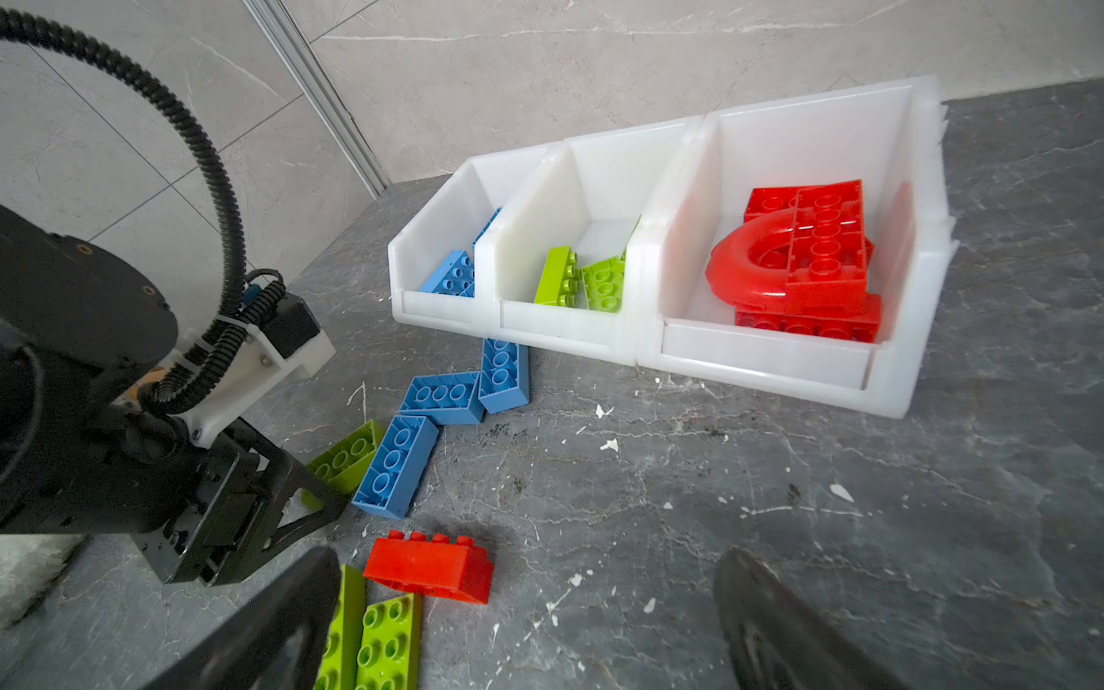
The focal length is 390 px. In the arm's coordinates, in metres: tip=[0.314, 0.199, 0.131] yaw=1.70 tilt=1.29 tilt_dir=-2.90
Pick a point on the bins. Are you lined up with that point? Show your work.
Bins: pixel (765, 358)
Spot straight below the gripper: (620, 656)
Offset right in the picture: about 0.100 m
Offset up in the picture: about 0.101 m
Picture right, in the arm's axes = (cos(yaw), sin(yaw)) = (cos(1.70), sin(1.70)) = (-0.129, 0.992)
Picture up, in the arm's axes = (-sin(yaw), cos(yaw)) = (-0.992, -0.129)
Move = offset right * picture right + offset up * picture up = 0.100 * (-0.129, 0.992) + 0.101 * (-0.992, -0.129) = (-0.113, 0.086) m
Target = tip + move = (0.314, 0.199) + (-0.113, 0.086) = (0.201, 0.285) m
Length of the move = sqrt((-0.113)^2 + 0.086^2) = 0.142 m
Lined up (within 0.02 m)? 0.142 >= 0.02, so no
